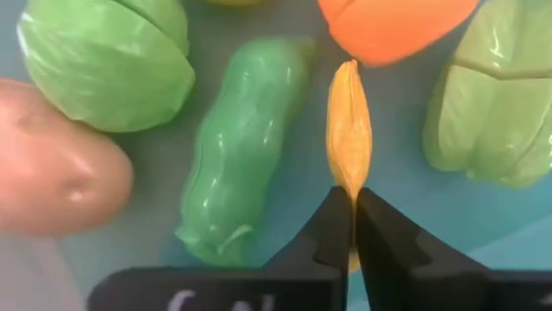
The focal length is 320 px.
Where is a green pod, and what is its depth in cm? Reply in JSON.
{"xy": [241, 145], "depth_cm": 10.1}
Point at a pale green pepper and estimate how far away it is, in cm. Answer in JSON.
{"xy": [507, 86], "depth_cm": 10.5}
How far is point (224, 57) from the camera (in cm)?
12.9
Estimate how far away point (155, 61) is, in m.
0.089
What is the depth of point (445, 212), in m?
0.144
